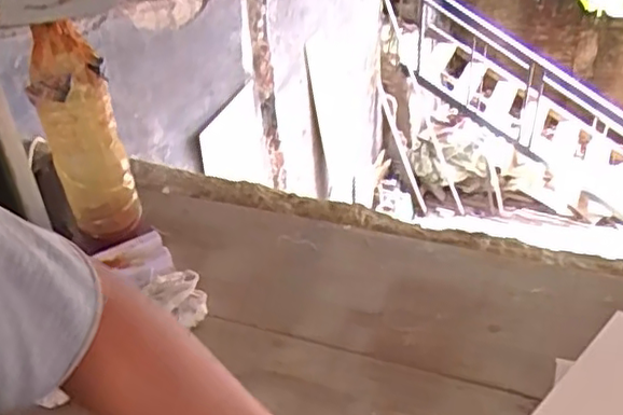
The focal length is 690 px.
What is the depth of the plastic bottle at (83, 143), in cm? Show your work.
Edge pixels: (50, 22), (108, 241)
Actual span ≈ 27.2 cm
Apparent span = √((108 − 50)² + (241 − 22)²) = 227 px
Distance from the camera = focal length × actual span ÷ apparent span = 690 × 27.2 ÷ 227 = 82.7 cm
